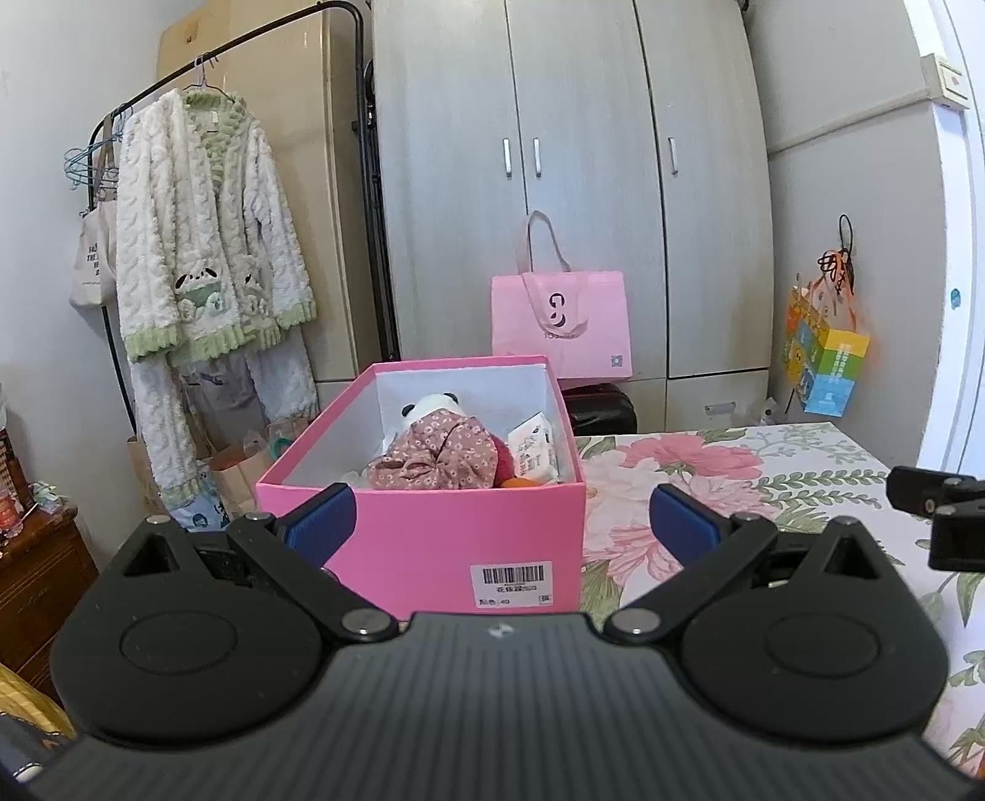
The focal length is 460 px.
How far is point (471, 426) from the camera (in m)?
0.38
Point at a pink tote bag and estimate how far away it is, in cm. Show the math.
Pixel: (569, 315)
Edge pixels: (491, 298), (625, 295)
Size in the image = sqrt((625 - 491)^2 + (298 - 295)^2) = 134 px
Real size ≈ 31.2 cm
Depth = focal length * real size / size in the image = 460 * 31.2 / 134 = 107.1 cm
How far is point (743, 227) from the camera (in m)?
1.07
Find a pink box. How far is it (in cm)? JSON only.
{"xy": [425, 549], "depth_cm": 26.0}
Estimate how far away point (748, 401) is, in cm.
122.7
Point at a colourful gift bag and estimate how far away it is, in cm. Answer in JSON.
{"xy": [825, 345], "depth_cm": 74.5}
